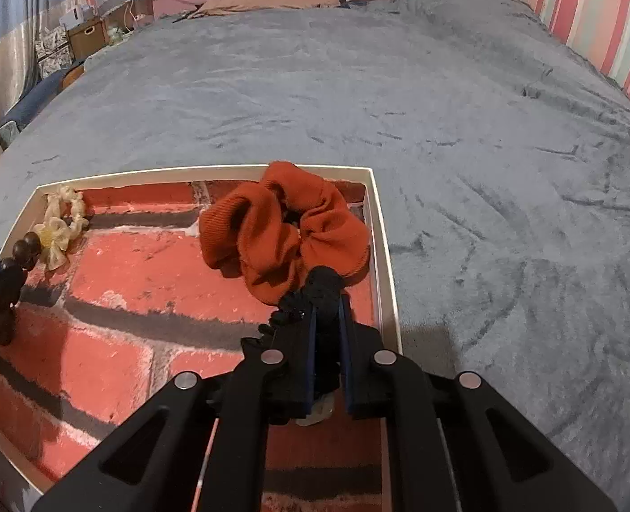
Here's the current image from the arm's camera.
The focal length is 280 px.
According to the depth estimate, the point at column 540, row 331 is 14 cm from the camera.
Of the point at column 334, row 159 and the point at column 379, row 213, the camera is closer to the point at column 379, row 213.
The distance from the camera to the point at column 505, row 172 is 23 cm.
